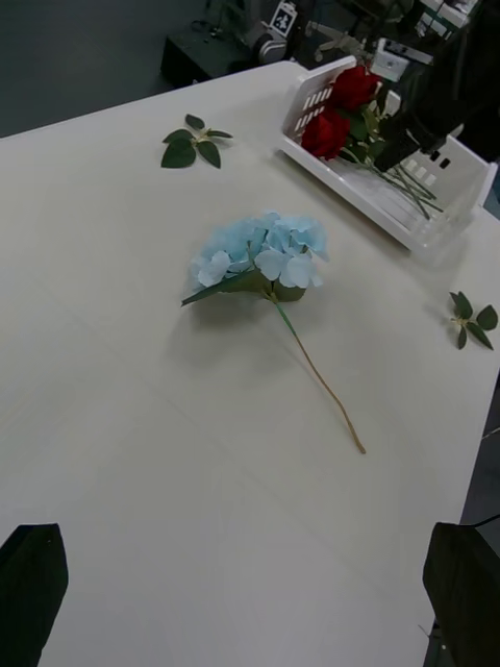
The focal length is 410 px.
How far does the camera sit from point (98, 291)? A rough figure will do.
45 cm
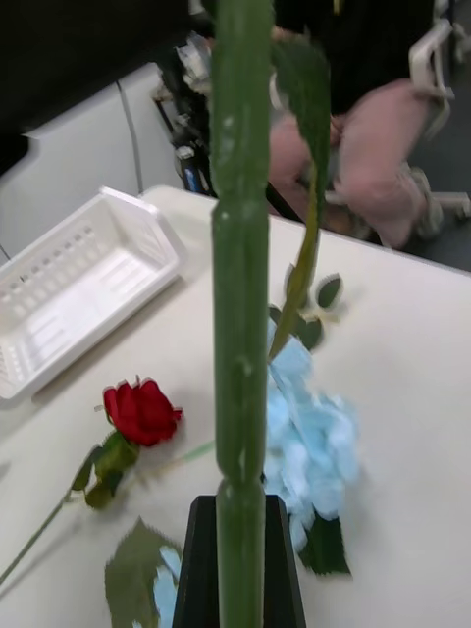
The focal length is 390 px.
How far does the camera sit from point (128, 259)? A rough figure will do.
76 cm
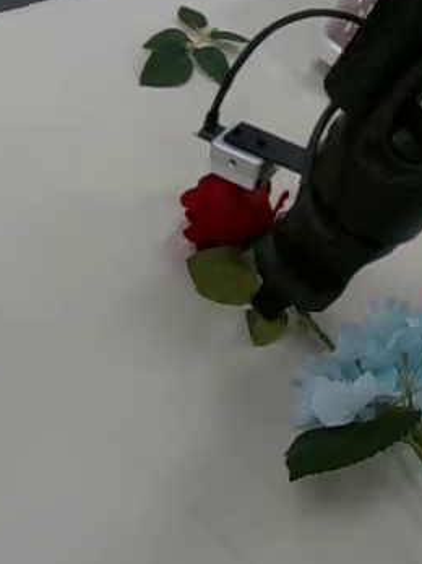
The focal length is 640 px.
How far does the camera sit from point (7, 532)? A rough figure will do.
35 cm
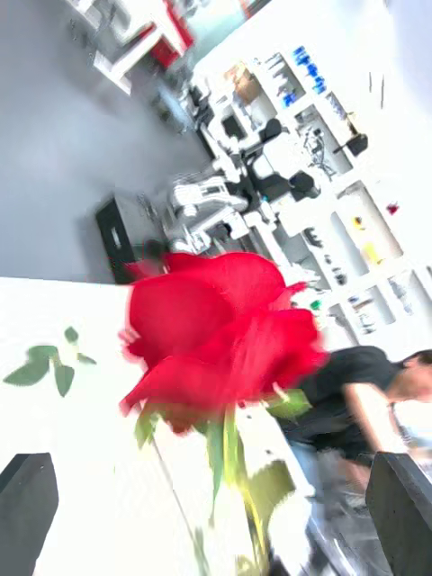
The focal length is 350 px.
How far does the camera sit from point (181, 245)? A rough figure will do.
228 cm
